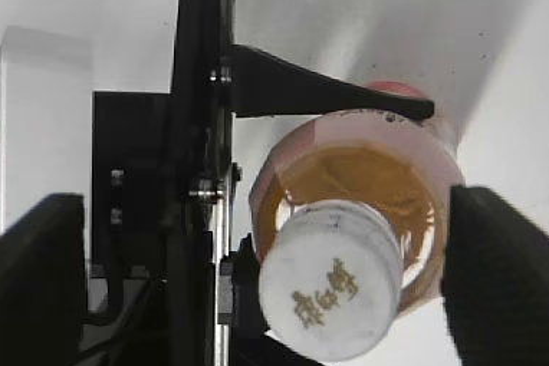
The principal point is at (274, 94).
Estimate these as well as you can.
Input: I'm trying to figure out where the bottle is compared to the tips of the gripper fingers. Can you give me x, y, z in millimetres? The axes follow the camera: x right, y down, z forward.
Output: (19, 7, 15)
